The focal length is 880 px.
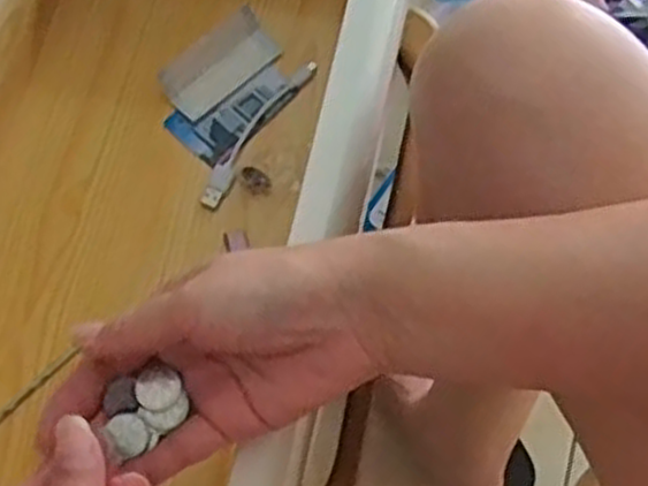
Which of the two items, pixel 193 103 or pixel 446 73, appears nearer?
pixel 446 73

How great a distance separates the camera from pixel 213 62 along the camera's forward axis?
61.2 cm

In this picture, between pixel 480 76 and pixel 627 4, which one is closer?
pixel 480 76

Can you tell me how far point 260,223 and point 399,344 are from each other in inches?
10.55

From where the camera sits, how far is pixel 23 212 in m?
0.582

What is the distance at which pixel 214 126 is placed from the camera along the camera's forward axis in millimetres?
604

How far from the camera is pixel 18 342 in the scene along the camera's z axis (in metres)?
0.576

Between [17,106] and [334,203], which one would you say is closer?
[334,203]

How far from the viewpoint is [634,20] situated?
0.701m

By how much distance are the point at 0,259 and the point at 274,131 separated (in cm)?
19.8

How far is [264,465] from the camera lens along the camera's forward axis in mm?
400

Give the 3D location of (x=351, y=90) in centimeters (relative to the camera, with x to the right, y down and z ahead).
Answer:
(1.4, -7.7, 44.0)

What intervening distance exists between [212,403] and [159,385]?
2.5 centimetres

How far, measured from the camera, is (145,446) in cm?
36.1

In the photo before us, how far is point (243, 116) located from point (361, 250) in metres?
0.295

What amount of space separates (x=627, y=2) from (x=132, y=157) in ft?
1.369

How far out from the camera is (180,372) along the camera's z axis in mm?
371

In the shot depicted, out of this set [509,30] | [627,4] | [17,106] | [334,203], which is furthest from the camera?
[627,4]

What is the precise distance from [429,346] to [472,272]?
0.033 meters

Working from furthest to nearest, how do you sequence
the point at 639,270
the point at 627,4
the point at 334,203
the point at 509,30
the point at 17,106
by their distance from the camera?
the point at 627,4, the point at 17,106, the point at 334,203, the point at 509,30, the point at 639,270

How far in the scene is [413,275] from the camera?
1.073 feet

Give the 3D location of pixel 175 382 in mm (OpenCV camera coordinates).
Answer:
(-62, 59, 369)

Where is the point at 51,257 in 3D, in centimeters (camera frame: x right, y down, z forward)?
(-18.1, 1.0, 58.7)
